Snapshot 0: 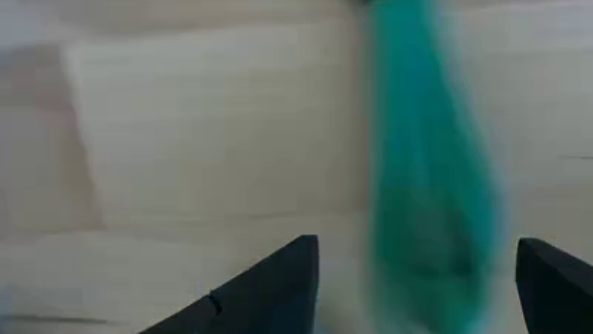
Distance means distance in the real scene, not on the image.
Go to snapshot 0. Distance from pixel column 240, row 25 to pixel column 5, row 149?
Around 6.5 cm.
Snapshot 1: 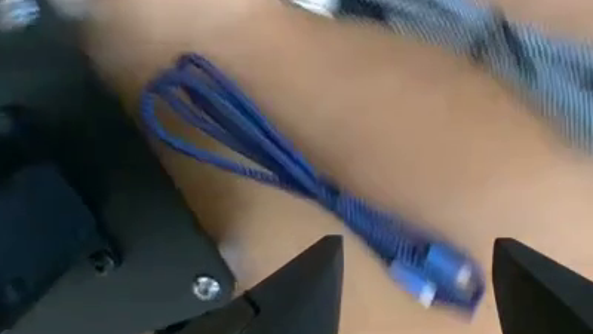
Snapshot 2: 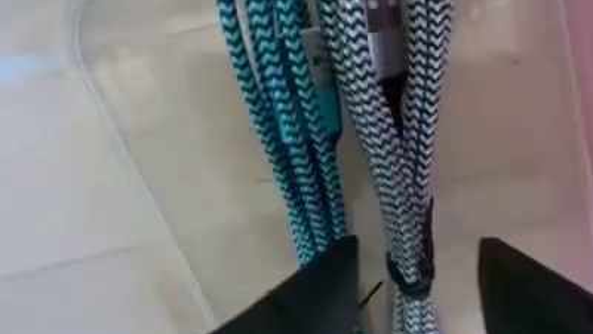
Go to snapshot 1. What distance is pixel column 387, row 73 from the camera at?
About 16.6 cm from the camera.
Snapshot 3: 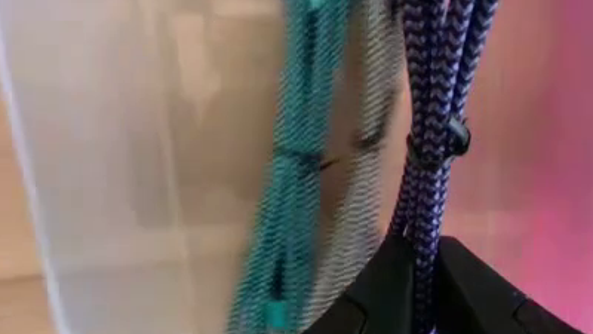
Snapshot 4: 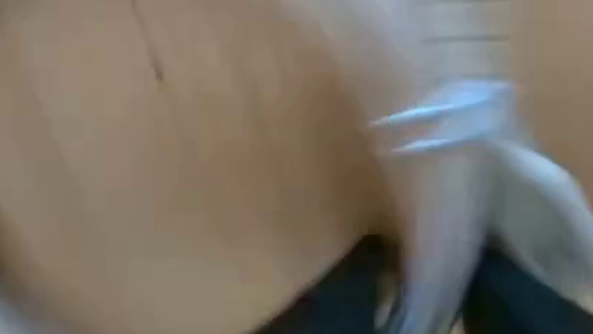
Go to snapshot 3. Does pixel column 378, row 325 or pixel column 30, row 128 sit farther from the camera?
That's pixel column 30, row 128.
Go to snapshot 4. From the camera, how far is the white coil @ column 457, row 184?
Its depth is about 8.4 cm.
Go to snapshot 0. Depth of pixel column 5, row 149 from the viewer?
Roughly 12.6 cm from the viewpoint.
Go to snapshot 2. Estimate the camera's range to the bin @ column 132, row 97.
Estimated at 12.8 cm.
